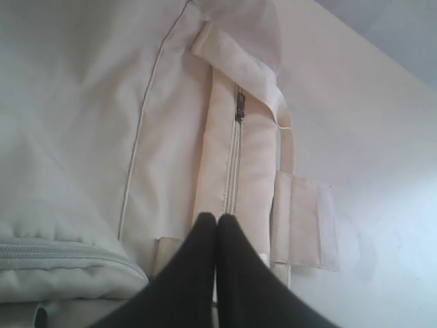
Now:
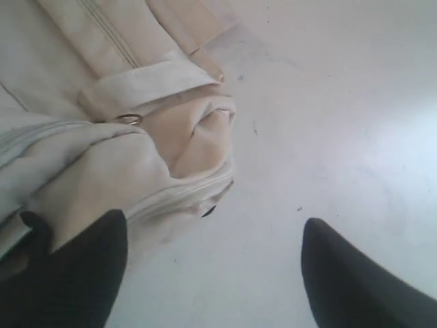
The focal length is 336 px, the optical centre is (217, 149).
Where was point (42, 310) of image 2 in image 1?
on the gripper
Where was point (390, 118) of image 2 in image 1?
[370, 171]
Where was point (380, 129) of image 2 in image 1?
[360, 178]
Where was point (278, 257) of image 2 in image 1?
hidden
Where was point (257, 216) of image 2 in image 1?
hidden
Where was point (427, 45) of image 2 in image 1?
[412, 119]
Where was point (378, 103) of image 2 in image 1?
[361, 156]
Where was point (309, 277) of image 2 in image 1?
on the gripper
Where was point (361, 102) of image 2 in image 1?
[346, 151]
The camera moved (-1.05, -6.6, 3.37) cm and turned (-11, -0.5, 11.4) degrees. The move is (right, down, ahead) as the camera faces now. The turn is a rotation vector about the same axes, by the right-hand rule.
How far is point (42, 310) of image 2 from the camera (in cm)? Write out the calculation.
In image 1: it moves with the camera, so can't triangulate
Estimated depth ≈ 6.3 cm
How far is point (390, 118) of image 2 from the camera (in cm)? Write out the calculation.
In image 1: (370, 171)
Lens distortion: small
Without the rotation = (370, 171) rotated by (11, 0.5, -11.4) degrees = (371, 75)
Shift in y = 75 − 118 = -43 px
Pixels from centre = 75 − 149 = -74 px
Depth = (focal length × move down − pixels from centre × move ahead) / shift = (336 × (-6.6) − (-74) × 3.37) / (-43) = (-2217.6 − (-249.38)) / (-43) = -1968.22 / (-43) = 45.8 cm
